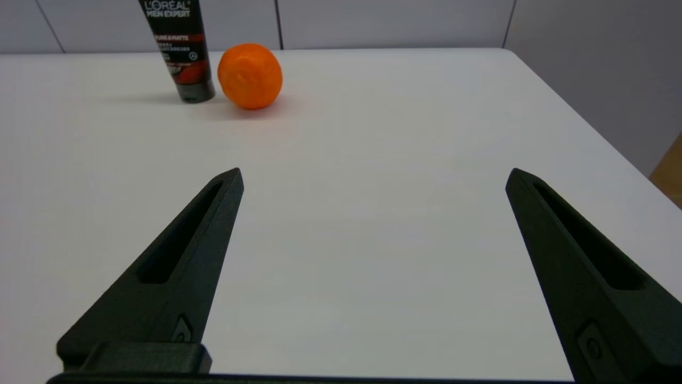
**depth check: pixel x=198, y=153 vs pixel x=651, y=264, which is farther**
pixel x=198, y=153

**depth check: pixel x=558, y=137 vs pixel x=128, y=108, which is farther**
pixel x=128, y=108

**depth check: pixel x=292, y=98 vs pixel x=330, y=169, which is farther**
pixel x=292, y=98

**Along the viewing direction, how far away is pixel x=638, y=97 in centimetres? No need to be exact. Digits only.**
69

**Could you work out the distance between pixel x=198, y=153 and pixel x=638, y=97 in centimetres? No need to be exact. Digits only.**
83

